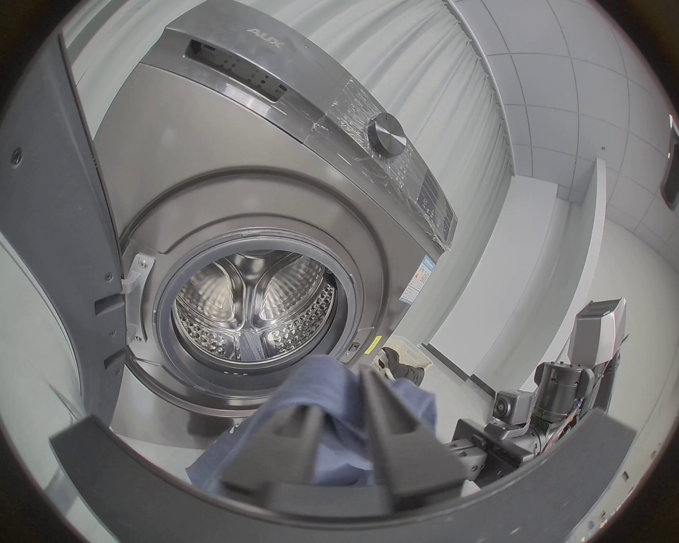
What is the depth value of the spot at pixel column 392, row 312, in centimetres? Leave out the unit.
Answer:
39.6
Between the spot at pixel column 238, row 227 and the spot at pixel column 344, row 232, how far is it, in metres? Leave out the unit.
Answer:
0.141
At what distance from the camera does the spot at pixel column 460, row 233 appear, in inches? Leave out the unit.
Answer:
60.3
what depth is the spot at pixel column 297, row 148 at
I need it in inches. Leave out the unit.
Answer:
6.8
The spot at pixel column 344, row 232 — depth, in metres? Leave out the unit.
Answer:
0.261
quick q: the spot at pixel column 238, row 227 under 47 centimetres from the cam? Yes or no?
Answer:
yes
